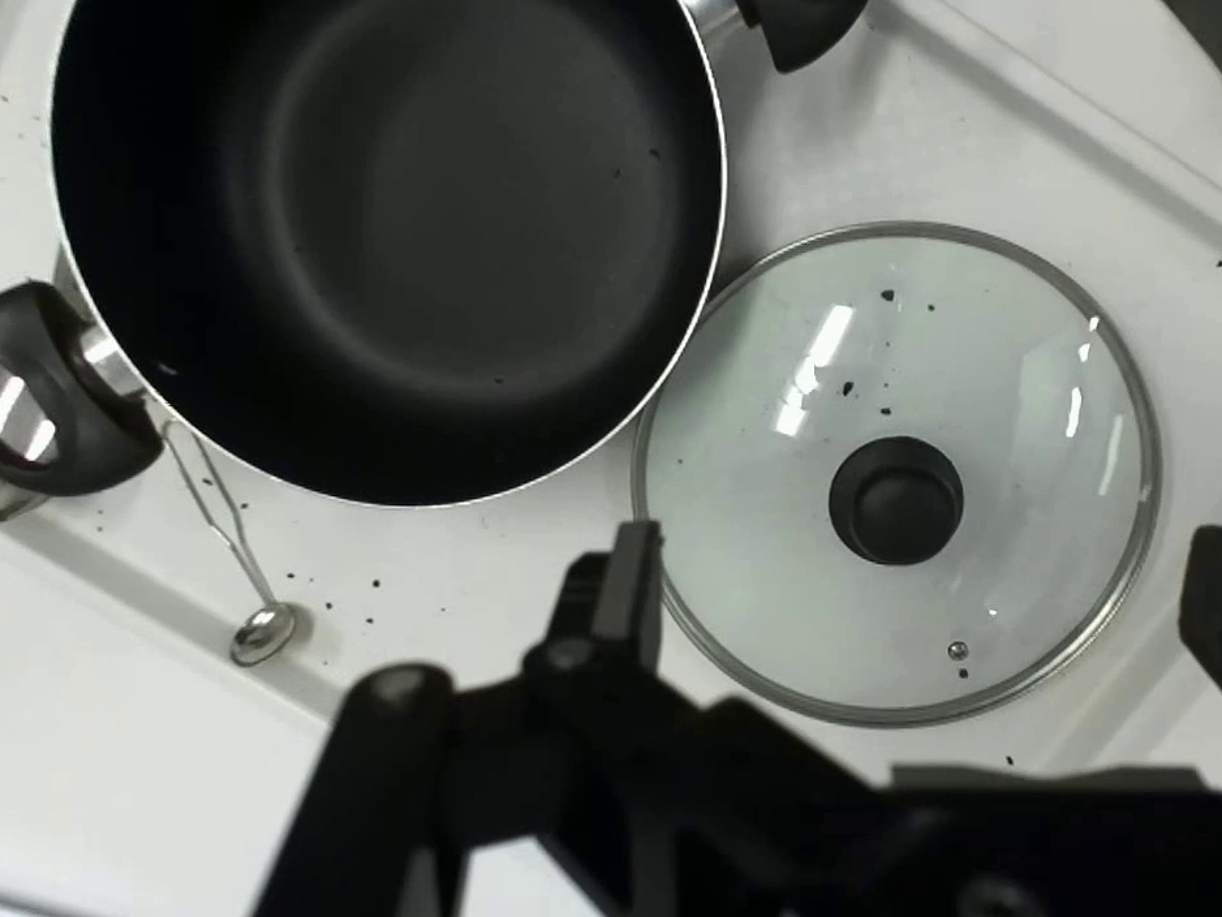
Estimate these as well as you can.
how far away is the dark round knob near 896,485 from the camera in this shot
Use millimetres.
Approximately 452 millimetres.
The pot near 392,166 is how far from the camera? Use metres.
Approximately 0.454 metres.
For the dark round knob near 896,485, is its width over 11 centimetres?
No.
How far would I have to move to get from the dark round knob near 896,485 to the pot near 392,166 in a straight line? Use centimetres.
Approximately 28.3 centimetres.
